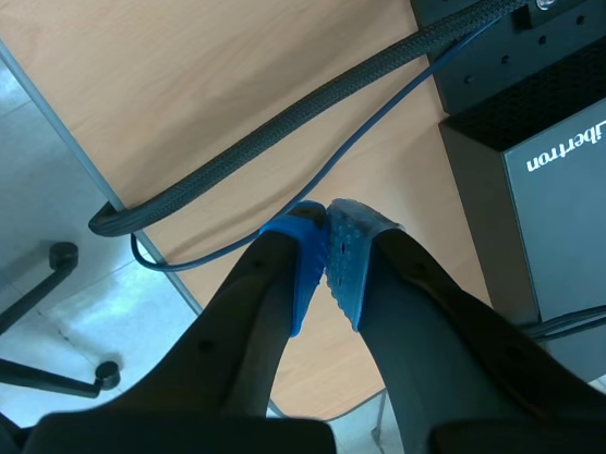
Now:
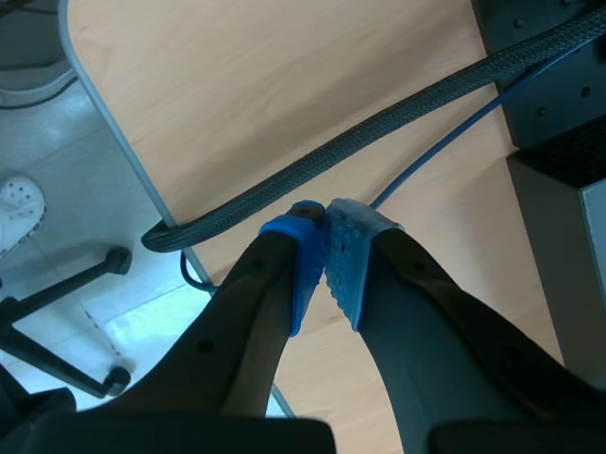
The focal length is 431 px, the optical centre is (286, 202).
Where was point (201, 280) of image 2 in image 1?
[154, 260]
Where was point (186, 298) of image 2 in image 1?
[134, 276]
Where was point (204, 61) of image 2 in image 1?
[141, 39]
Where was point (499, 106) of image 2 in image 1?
[431, 75]
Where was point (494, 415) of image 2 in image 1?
on the gripper
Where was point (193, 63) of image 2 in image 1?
[129, 42]
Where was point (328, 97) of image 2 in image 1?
[270, 72]
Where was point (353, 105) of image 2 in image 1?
[295, 79]
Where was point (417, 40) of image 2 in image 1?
[353, 14]
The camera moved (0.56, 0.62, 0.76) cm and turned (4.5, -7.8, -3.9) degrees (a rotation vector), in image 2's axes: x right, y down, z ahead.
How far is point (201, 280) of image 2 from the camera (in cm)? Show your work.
Same point in image 1: (154, 260)
Lens distortion: small
Corrected for the turn = (154, 260) rotated by (-4.5, 7.8, 3.9) degrees = (210, 285)
Disparity in x = 210 − 201 = 9 px, too small to triangulate
Depth by eye ≈ 32.6 cm
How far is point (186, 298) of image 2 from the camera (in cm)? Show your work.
Same point in image 1: (134, 276)
Lens distortion: small
Corrected for the turn = (134, 276) rotated by (-4.5, 7.8, 3.9) degrees = (190, 299)
Disparity in x = 190 − 186 = 4 px, too small to triangulate
Depth by eye ≈ 119.8 cm
